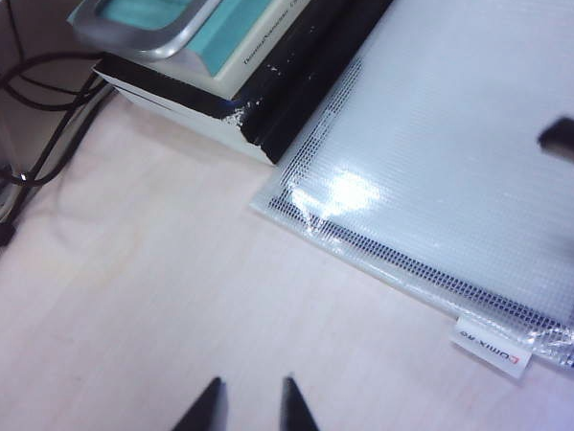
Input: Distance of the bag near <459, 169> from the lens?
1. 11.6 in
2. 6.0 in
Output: 1. 11.6 in
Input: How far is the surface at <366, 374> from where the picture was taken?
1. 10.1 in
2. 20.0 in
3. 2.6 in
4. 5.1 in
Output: 1. 10.1 in
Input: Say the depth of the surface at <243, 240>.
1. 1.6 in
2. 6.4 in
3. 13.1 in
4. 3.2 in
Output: 3. 13.1 in
